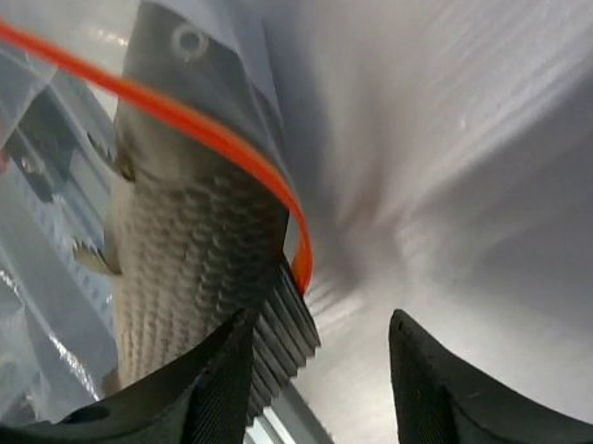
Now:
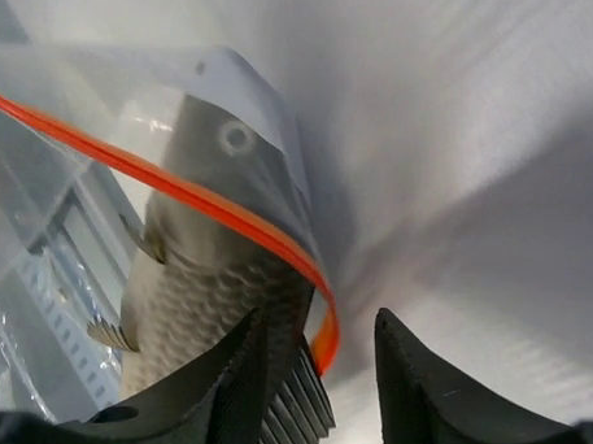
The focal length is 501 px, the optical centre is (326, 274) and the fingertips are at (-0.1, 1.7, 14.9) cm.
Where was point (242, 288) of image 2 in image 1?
[209, 202]
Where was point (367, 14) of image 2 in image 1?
out of view
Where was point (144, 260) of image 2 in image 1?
[117, 181]
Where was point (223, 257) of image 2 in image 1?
[188, 170]
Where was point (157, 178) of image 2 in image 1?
[112, 86]
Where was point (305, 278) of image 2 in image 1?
[271, 192]
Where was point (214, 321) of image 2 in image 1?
[186, 237]
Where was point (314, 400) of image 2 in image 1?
[298, 320]
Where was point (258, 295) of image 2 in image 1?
[227, 209]
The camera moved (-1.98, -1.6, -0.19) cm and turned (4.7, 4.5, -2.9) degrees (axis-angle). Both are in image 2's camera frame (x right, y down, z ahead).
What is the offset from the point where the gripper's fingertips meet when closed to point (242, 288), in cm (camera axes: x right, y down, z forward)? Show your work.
In image 1: (209, 202)
Lens distortion: small
With the camera's turn undone = (209, 202) rotated by (-4.7, -4.5, 2.9) degrees = (171, 236)
Parallax in x = 171 − 242 = -71 px
Pixels from centre = 171 − 326 = -155 px
Depth = (focal length × move right − pixels from centre × move ahead) ÷ parallax = (501 × (-1.98) − (-155) × (-0.19)) ÷ (-71) = (-991.98 − 29.45) ÷ (-71) = -1021.43 ÷ (-71) = 14.4 cm
Right of the camera = (x − centre x) × depth ÷ focal length = (242 − 326) × 14.4 ÷ 501 = -2.4 cm
Down from the camera = (y − centre y) × depth ÷ focal length = (288 − 274) × 14.4 ÷ 501 = 0.4 cm
Offset = (right, down, depth) − fingertips = (-2.4, 0.4, 14.4) − (-0.1, 1.7, 14.9) = (-2.3, -1.3, -0.5) cm
Between the fingers? maybe
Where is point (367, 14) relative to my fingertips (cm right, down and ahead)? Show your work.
In image 1: out of view, so can't triangulate
Depth by eye ≈ 15.1 cm
Right of the camera = (x − centre x) × depth ÷ focal length = (367 − 326) × 15.1 ÷ 501 = 1.2 cm
Down from the camera = (y − centre y) × depth ÷ focal length = (14 − 274) × 15.1 ÷ 501 = -7.8 cm
Offset = (right, down, depth) − fingertips = (1.2, -7.8, 15.1) − (-0.1, 1.7, 14.9) = (1.3, -9.5, 0.2) cm
Between the fingers? no
